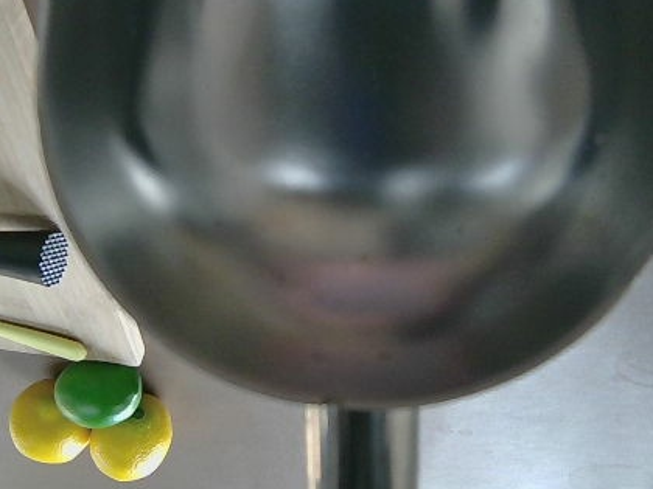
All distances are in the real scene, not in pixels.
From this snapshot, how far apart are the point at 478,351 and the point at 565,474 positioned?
505 millimetres

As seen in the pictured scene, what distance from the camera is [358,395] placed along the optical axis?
5.52 inches

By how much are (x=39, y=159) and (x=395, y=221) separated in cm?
26.7

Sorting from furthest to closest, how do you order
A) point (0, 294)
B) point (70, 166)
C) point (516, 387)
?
point (516, 387), point (0, 294), point (70, 166)

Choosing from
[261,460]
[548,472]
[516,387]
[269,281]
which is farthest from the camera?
[261,460]

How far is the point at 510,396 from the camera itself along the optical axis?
51.8 cm

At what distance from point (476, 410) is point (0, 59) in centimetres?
40.1

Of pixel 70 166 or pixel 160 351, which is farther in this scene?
pixel 160 351

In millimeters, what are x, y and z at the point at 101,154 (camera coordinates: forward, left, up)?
(159, 51, 20)

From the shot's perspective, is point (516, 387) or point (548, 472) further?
point (548, 472)

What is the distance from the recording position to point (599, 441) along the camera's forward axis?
55.6cm

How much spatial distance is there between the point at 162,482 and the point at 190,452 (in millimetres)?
103

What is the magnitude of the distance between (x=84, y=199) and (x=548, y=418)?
45.4cm

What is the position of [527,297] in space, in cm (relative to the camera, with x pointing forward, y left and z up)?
(16.5, -4.5, -1.2)

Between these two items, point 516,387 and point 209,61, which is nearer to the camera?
point 209,61

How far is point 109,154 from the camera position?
158 mm

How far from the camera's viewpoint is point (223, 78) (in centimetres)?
15.3

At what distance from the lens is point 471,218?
15.0 cm

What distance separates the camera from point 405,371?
14.8 cm

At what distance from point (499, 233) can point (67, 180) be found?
0.326 ft

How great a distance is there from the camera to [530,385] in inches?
19.79

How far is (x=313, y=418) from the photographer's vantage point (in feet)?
0.438

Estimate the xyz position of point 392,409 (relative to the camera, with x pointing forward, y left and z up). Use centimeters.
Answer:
(13.3, -1.2, -3.0)
